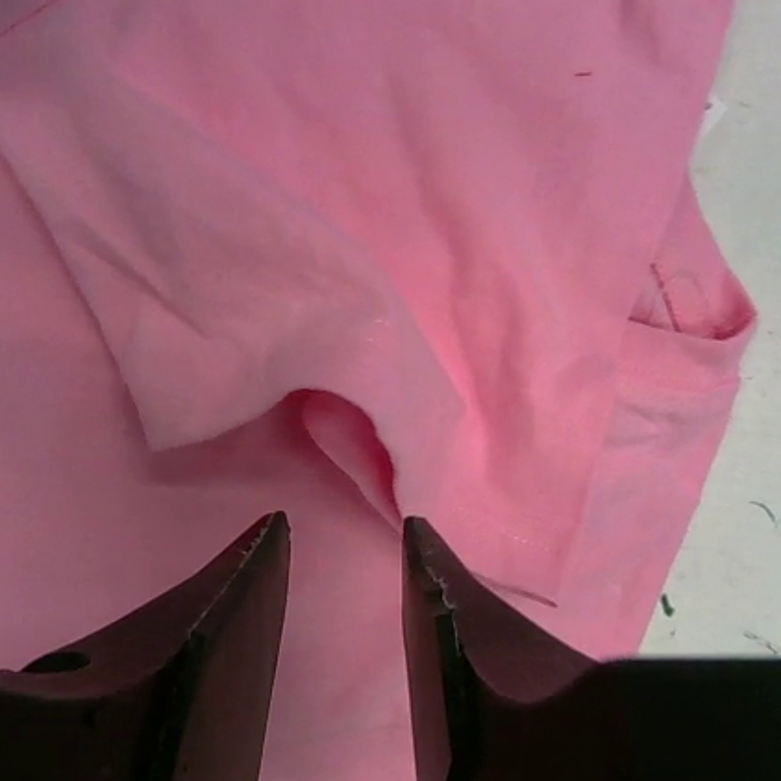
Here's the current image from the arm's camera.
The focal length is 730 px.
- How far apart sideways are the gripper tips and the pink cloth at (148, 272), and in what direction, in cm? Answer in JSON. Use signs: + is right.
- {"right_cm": -5.2}
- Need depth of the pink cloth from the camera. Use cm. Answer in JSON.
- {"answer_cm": 18.6}
